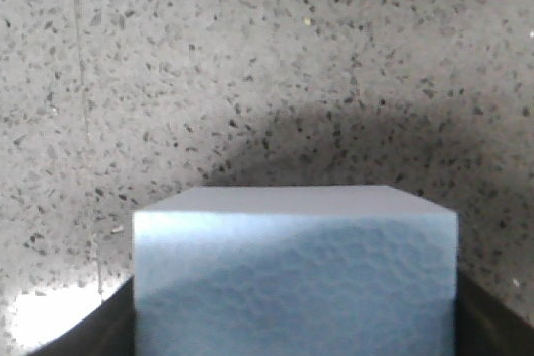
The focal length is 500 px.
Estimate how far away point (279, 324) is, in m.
0.090
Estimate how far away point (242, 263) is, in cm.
8.9
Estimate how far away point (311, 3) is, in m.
0.152
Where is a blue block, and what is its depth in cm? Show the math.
Pixel: (284, 297)
Edge pixels: (135, 297), (454, 297)
Span in pixels = 454 − 135 = 319 px
Physical span ≈ 5.9 cm
Depth = focal length × physical span ÷ span in pixels = 500 × 5.9 ÷ 319 = 9.2 cm
